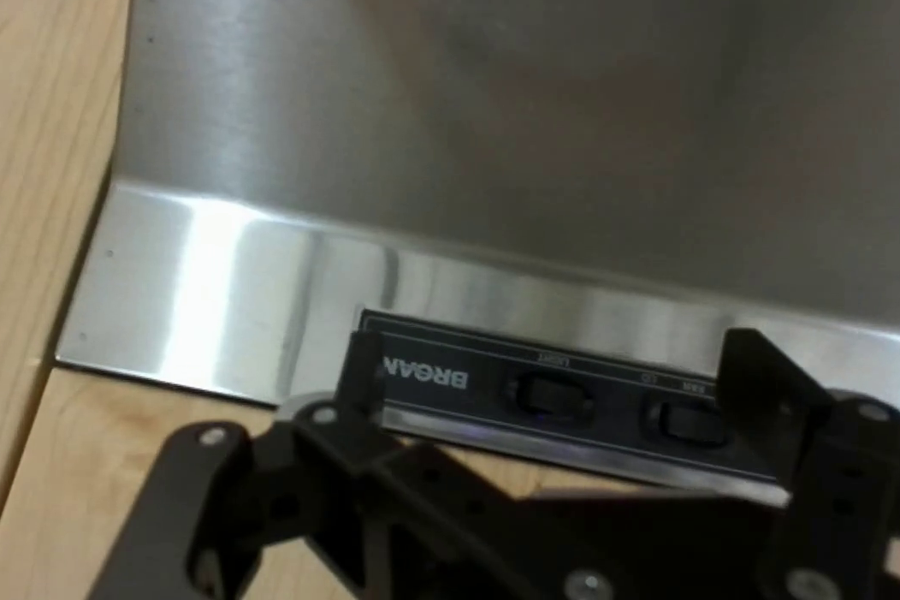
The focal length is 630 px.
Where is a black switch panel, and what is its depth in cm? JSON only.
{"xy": [476, 381], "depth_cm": 21.1}
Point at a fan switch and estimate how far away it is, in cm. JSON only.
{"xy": [690, 424], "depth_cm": 21.0}
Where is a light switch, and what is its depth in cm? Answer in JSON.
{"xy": [554, 395], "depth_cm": 21.1}
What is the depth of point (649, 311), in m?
0.220
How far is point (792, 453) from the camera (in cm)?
13.0
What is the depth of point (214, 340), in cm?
21.1
